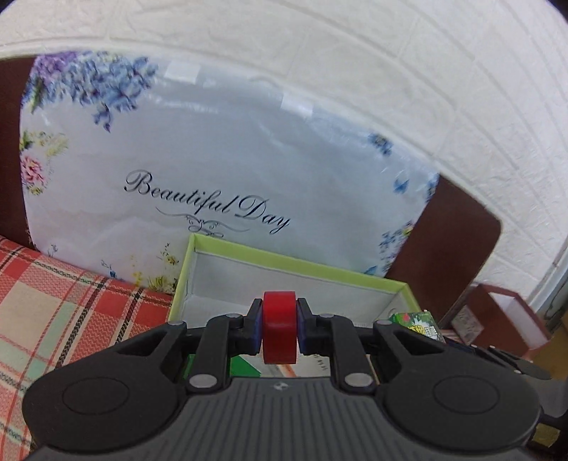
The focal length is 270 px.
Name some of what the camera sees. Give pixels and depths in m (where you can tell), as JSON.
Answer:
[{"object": "green box", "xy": [355, 275], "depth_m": 0.304}, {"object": "floral bag", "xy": [213, 170], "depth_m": 0.233}, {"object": "red tape roll", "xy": [279, 327], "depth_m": 0.121}, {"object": "carton", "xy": [417, 325]}, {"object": "red plaid cloth", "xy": [53, 305]}]

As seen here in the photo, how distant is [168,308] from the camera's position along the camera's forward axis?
10.99 inches

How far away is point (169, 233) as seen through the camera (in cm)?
26.3

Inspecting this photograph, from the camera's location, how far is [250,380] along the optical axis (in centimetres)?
6.0

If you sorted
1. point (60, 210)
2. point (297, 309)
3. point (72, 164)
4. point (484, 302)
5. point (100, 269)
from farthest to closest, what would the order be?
point (484, 302)
point (100, 269)
point (60, 210)
point (72, 164)
point (297, 309)

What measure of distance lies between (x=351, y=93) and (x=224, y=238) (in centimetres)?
20.1

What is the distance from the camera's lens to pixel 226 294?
303 mm

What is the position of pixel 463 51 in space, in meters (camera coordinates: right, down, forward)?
(0.222, -0.228, 0.198)

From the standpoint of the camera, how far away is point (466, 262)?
0.349 meters

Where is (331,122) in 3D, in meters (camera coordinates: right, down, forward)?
(0.047, -0.108, 0.223)

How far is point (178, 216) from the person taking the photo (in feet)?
0.831

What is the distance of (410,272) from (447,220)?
0.297 feet

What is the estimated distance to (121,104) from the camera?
18.3 cm

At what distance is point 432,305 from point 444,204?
0.645 feet

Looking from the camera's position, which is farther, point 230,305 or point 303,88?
point 230,305

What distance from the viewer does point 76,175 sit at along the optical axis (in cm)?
20.8

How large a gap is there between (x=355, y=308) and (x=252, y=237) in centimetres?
17.2

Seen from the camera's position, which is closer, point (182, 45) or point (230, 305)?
point (182, 45)
